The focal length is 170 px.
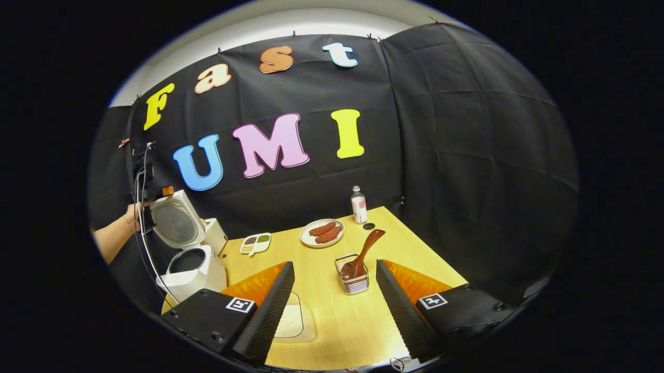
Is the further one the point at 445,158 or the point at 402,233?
the point at 445,158

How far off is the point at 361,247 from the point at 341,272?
0.675 ft

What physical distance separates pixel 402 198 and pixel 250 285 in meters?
1.11

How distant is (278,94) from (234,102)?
0.801ft

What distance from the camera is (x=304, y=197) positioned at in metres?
0.90

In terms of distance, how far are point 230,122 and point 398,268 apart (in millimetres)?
931

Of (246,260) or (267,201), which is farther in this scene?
(267,201)

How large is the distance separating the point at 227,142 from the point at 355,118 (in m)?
0.70

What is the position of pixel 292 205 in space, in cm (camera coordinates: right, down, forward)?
(-22.3, 9.9, 89.1)

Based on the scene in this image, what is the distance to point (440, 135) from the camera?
0.72 m

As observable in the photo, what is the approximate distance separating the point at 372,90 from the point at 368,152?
0.46 meters

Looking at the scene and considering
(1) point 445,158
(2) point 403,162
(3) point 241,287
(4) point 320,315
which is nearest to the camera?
(3) point 241,287

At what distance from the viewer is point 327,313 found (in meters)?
0.32

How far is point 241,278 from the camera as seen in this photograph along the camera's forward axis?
477mm

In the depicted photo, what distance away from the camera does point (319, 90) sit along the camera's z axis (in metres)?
0.75

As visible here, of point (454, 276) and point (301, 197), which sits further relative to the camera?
point (301, 197)

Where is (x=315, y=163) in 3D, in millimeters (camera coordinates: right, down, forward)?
(-96, -158, 858)

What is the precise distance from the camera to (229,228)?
0.82 metres

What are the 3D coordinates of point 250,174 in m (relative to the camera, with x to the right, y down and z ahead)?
(-0.428, -0.092, 0.785)

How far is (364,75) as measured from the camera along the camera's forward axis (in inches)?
31.07

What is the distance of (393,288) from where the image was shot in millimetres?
88

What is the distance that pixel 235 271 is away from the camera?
1.699ft

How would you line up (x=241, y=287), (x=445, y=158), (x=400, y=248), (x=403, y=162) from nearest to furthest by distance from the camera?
(x=241, y=287), (x=400, y=248), (x=445, y=158), (x=403, y=162)
